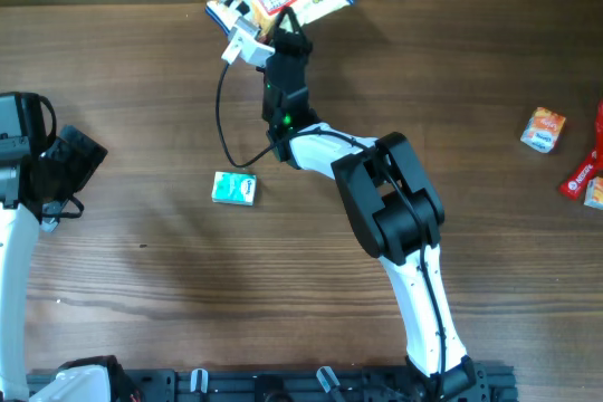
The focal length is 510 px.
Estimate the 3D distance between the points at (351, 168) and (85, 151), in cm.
35.3
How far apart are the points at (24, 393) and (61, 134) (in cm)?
37.0
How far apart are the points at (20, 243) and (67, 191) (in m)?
0.185
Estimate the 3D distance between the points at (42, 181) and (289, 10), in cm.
54.5
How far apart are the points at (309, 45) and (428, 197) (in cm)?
35.0
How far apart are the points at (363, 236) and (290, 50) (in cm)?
36.4
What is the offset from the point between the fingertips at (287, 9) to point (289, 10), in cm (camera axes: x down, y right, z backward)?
0.4, 0.3, 0.6
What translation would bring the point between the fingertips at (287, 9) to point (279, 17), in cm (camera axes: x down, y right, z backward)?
2.1, -1.5, 2.1
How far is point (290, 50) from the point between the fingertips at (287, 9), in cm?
10.2
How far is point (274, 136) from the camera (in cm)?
79.8
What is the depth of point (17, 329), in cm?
44.9
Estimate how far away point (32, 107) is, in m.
0.567
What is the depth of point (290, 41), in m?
0.805
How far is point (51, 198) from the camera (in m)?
0.601
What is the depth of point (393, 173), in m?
0.629
